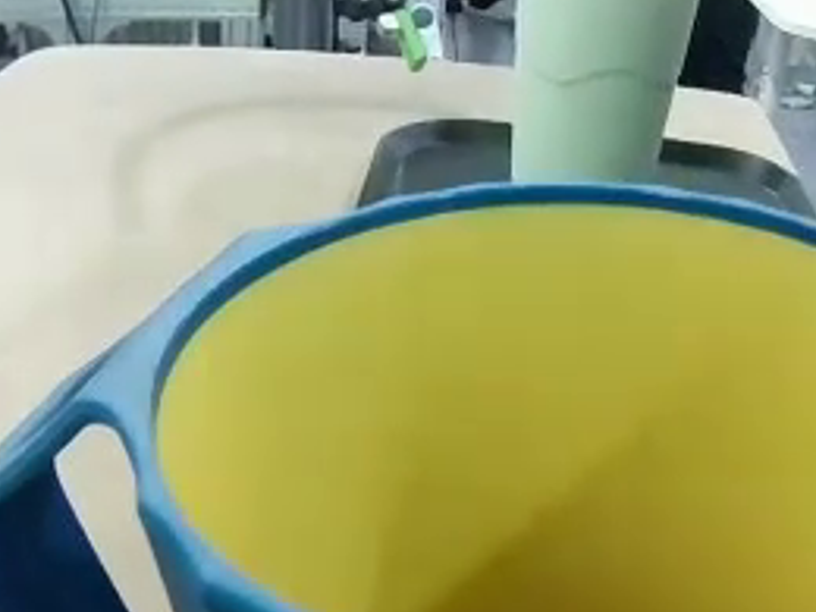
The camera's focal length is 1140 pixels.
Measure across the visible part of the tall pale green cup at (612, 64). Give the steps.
Real size ≈ 7.9 cm
Endpoints: (514, 57), (680, 69)
Size in pixels = √((680 − 514)² + (69 − 57)²) = 166 px
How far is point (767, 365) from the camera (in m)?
0.121
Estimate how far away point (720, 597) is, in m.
0.134
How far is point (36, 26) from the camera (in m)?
1.608
